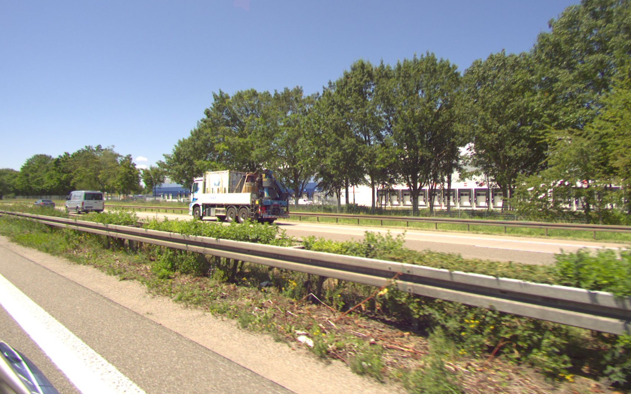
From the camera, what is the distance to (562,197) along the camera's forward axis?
25183 mm

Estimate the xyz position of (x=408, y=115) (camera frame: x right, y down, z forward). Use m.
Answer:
(9.81, -8.31, 38.26)

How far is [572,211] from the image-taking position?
966 inches

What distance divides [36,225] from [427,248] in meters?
14.7

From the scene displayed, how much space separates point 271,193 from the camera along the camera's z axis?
2280cm

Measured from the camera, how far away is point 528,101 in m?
28.9

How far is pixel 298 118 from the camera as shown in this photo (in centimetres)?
5471

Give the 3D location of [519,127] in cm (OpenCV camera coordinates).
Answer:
(1730, -573, 3078)

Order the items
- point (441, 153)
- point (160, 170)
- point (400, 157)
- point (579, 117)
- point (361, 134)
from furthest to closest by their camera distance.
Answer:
point (160, 170)
point (441, 153)
point (361, 134)
point (400, 157)
point (579, 117)

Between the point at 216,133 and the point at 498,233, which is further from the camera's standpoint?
the point at 216,133

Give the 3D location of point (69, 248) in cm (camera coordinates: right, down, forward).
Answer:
(-702, 143, 1057)

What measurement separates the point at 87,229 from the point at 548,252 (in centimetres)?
1395

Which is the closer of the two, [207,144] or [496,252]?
[496,252]

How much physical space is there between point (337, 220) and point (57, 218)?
1893 centimetres

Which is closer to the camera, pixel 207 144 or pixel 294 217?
pixel 294 217

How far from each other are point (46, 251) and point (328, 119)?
36.5 meters

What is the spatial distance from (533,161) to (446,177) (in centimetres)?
1088

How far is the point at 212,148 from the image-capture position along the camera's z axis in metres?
65.4

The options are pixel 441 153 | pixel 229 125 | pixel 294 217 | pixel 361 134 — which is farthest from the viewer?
pixel 229 125

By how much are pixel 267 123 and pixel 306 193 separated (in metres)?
32.0

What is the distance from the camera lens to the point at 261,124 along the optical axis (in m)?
55.9

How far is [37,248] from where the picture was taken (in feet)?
35.0

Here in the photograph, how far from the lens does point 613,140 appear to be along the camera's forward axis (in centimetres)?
2577
